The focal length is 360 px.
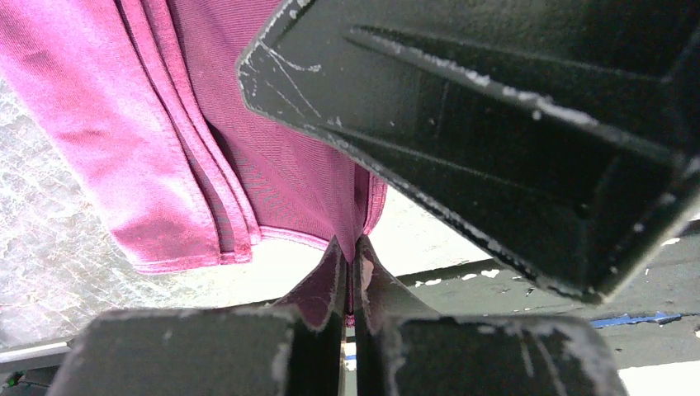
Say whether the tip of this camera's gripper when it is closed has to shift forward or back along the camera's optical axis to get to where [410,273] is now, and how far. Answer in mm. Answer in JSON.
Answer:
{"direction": "forward", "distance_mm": 62}

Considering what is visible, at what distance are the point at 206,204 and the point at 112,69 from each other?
0.073m

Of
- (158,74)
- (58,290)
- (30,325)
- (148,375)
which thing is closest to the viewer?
(148,375)

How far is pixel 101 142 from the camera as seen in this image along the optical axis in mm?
168

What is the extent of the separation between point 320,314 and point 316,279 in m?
0.025

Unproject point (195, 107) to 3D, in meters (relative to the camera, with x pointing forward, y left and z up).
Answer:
(0.161, 0.073, 0.042)

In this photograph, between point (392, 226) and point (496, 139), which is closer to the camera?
point (496, 139)

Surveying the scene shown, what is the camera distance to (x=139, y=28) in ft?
0.460

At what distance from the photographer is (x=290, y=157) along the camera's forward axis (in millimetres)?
166

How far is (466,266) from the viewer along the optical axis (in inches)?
8.07

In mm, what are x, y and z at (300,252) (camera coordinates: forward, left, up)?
(206, 32, -30)

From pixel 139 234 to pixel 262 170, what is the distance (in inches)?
3.12

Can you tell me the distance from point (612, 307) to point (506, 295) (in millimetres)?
64

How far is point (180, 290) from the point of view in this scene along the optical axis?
232 mm

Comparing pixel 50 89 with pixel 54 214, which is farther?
pixel 54 214

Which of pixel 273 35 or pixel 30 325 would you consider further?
pixel 30 325

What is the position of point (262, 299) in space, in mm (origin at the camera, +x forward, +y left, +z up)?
(232, 61, -66)

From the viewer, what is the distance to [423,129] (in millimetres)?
61

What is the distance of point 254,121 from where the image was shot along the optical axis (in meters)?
0.161

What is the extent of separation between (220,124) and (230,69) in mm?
27

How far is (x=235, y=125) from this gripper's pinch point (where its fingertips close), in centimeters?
7.6

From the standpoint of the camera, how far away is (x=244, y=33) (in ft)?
0.464

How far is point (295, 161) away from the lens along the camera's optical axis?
16.6 centimetres

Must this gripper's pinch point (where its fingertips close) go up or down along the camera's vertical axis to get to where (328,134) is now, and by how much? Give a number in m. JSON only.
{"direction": "up", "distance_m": 0.032}

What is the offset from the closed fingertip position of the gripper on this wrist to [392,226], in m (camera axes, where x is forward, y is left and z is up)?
(0.042, -0.022, 0.004)

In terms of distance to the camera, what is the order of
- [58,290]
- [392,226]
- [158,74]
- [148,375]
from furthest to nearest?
1. [58,290]
2. [392,226]
3. [158,74]
4. [148,375]

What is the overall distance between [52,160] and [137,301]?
0.353ft
